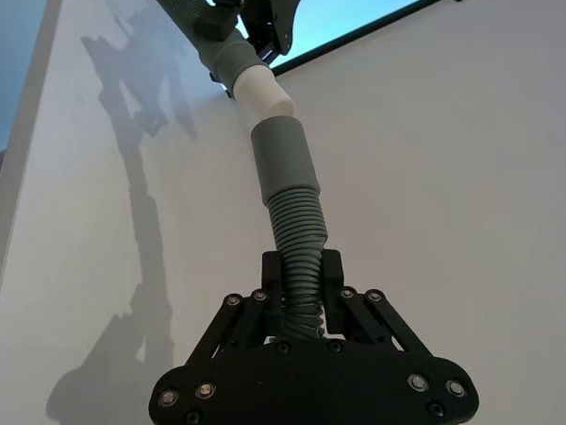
In the actual world, point (425, 165) is how far from point (460, 399) (mm)? Reply in plain English.
Answer: I get 929 mm.
Find which of point (518, 236) and point (114, 324) lies farther from the camera. Reply in plain English.
Answer: It's point (518, 236).
Point (445, 209) further away than point (51, 161)? (Y/N)
Answer: Y.
What's the range from the camera to point (425, 165) (mm)? Reply in plain English.
Answer: It's roughly 958 mm from the lens.
Estimate how far from the lens point (506, 221) is. I need it in mm. Reply in plain English.
Answer: It's roughly 793 mm from the lens.
